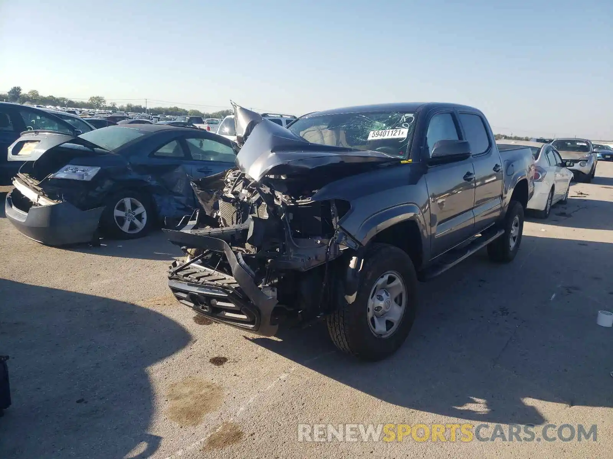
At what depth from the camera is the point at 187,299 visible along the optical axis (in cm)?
366

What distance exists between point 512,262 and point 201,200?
4.65 meters

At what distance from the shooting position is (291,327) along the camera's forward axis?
335 centimetres

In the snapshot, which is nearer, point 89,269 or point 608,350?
point 608,350

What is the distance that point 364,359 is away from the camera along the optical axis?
3.64m

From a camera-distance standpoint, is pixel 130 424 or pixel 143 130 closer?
pixel 130 424

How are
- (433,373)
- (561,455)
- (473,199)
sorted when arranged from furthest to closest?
(473,199) → (433,373) → (561,455)

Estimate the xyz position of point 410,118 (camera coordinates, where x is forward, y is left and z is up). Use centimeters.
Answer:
(452, -100, 107)

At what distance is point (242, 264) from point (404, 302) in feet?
4.86

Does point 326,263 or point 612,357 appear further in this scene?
point 612,357

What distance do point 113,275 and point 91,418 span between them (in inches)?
108

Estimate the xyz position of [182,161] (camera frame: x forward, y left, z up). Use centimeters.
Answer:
(746, 197, 107)

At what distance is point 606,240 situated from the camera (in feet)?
27.1

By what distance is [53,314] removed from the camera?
4.42 metres

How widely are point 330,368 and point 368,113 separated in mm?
2617

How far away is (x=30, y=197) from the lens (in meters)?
6.15

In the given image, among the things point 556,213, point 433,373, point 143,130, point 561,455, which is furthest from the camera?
point 556,213

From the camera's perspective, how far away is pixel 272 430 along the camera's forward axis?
9.60ft

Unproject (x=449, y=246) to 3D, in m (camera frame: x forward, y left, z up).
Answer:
(4.78, -1.46, -0.17)

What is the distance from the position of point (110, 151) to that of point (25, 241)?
5.67 ft

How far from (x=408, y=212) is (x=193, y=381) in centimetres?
212

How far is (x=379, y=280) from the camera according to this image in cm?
356

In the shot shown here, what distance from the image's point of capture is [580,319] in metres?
4.75
